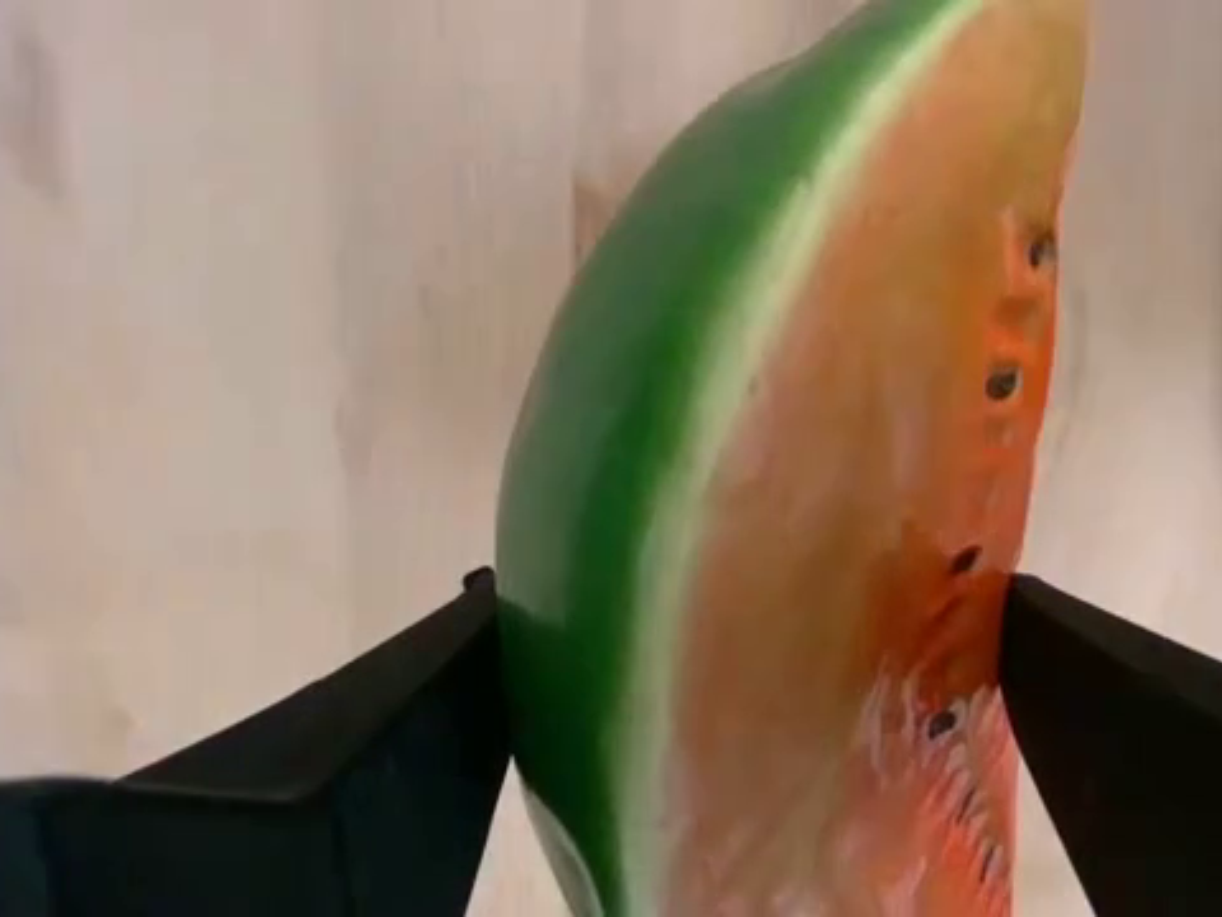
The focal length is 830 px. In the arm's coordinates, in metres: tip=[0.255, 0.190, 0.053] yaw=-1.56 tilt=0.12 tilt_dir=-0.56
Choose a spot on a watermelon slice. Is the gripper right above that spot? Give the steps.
Watermelon slice: at (772, 485)
Where the gripper would land: (771, 605)
Error right in the picture ≈ -0.006 m
Error up in the picture ≈ 0.025 m
Picture right, in the arm's axes = (cos(yaw), sin(yaw)) = (cos(-1.56), sin(-1.56)) = (0.011, -1.000)
Picture up, in the arm's axes = (-sin(yaw), cos(yaw)) = (1.000, 0.011)
Move = error right * picture right + error up * picture up = -0.006 * (0.011, -1.000) + 0.025 * (1.000, 0.011) = (0.025, 0.006) m
Goal = tip + move = (0.255, 0.190) + (0.025, 0.006) = (0.280, 0.196) m
Distance to move = sqrt(0.025^2 + 0.006^2) = 0.026 m
Lined up (within 0.02 m)? 0.026 >= 0.02, so no
